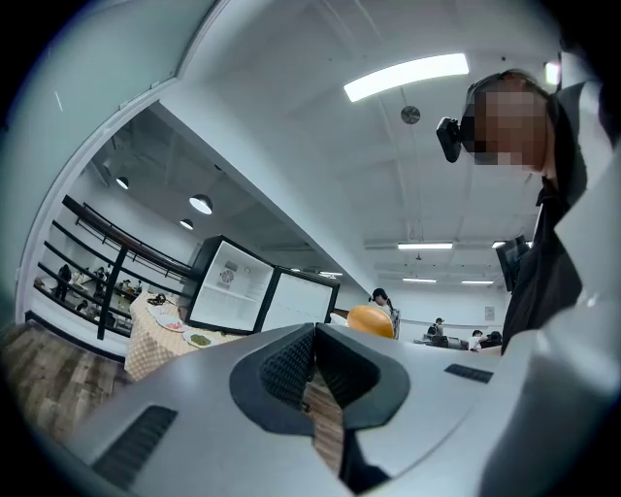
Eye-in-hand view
### camera to the surface at 210,150 distance pls
(Unit: m)
1.22

### camera to the surface at 367,131 distance pls
(Unit: m)
1.95

### camera to the surface at 245,155 distance pls
(Unit: m)
1.51

### camera to the surface at 285,276 distance pls
(Unit: m)
0.92

### camera to the surface at 218,335 distance pls
(Unit: m)
0.61

